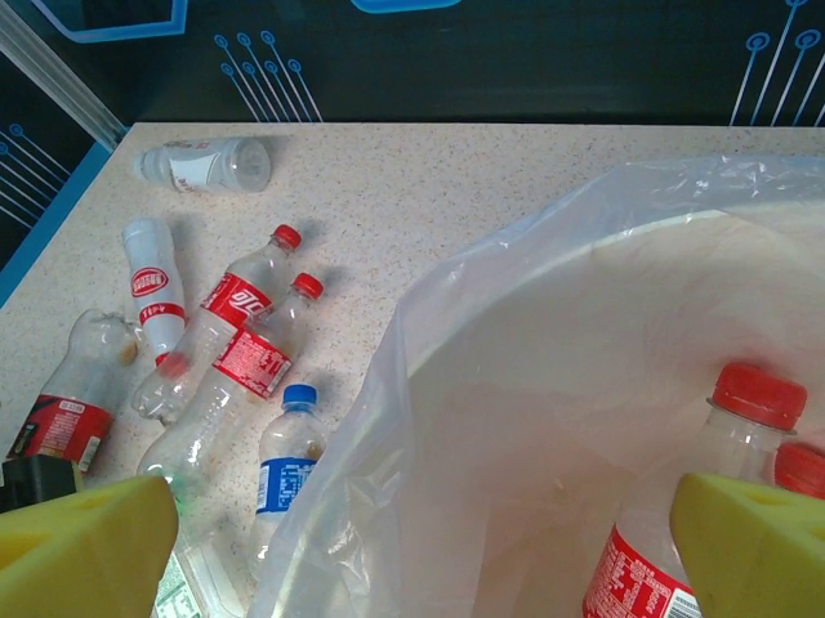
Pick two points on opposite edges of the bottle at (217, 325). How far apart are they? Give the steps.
Physical span: about 24.3 cm
Endpoints: (141, 415), (297, 233)
Span in pixels = sqrt((297 - 141)^2 + (415 - 233)^2) = 240 px
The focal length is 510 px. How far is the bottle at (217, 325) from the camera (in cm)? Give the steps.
Distance from the camera = focal length * physical span / span in pixels = 510 * 24.3 / 240 = 51.6 cm
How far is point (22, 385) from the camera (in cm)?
61.3
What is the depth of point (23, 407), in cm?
59.5
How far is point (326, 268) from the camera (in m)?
0.569
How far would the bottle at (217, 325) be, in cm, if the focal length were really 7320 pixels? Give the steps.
Distance from the camera = focal length * physical span / span in pixels = 7320 * 24.3 / 240 = 741.1 cm
